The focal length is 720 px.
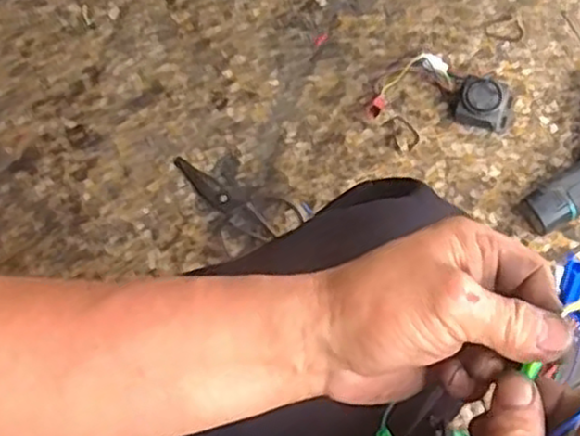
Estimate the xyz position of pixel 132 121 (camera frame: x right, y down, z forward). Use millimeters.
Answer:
(-193, -122, 940)

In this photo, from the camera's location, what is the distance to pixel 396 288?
0.959 ft

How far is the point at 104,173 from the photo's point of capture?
36.24 inches

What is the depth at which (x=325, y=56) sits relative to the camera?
93.3 centimetres

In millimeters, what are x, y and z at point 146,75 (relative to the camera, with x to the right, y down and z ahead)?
(-179, -183, 959)

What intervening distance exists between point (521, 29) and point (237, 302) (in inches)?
28.28

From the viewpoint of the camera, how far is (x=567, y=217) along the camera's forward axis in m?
0.776

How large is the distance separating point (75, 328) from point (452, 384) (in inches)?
6.52

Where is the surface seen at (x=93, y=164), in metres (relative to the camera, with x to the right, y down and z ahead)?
(-0.236, -0.065, 0.922)

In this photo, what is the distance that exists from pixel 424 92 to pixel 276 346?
645 millimetres

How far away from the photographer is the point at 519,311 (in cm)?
29.5

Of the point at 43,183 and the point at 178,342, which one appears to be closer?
the point at 178,342

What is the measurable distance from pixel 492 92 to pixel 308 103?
0.230 m

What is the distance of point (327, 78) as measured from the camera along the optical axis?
36.34 inches

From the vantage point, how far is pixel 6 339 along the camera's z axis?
318mm

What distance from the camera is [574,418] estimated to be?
0.291 m

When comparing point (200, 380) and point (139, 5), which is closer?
point (200, 380)

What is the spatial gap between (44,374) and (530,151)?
0.677 meters

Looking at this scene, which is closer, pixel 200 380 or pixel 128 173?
pixel 200 380

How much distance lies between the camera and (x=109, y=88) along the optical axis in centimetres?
95.7

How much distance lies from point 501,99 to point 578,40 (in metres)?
0.144
